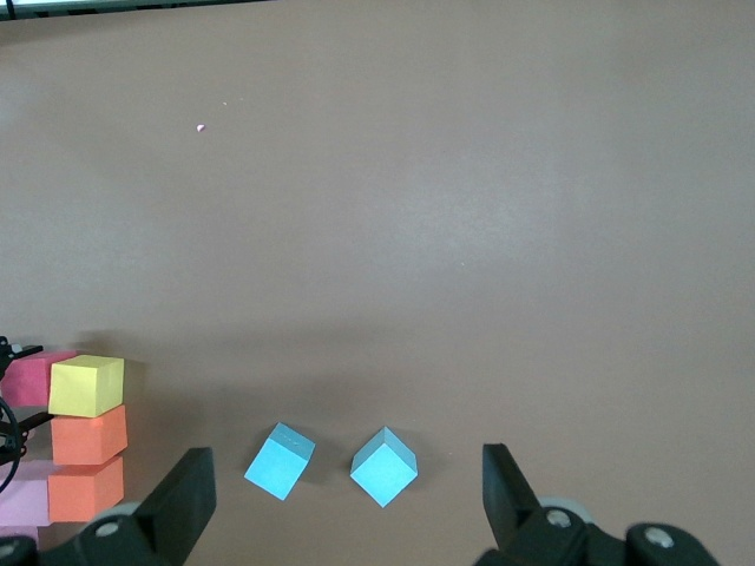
the light blue cube at pixel <284, 456> vertical misalignment, end effector frame	199 mm down.
L/R offset to the light blue cube at pixel <284, 456>	104 mm to the left.
